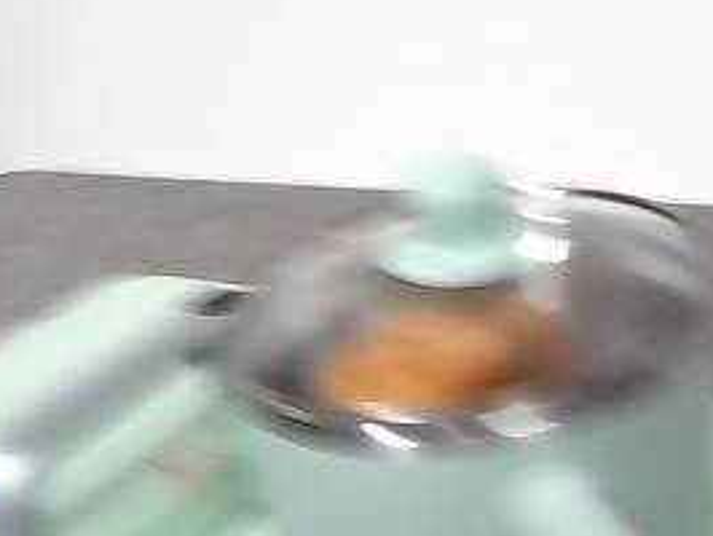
How much is the distance from the lid at <470, 277> to the steamer at <483, 494> in cm? -> 6.9
How far apart are the orange-brown potato at <435, 349> and point <95, 464> in real space, point to point in cm? -> 12.4
What's the z-distance of the lid at <470, 277> from the camera in cm? -> 35.3
Compute the depth of the orange-brown potato at <435, 349> in camera coordinates. In cm, please. -> 36.6
I need to know if the steamer at <483, 494> is closer than 50 centimeters to the camera. -> yes
From where this photo was taken, how far away is point <205, 403> in cm? -> 44.2
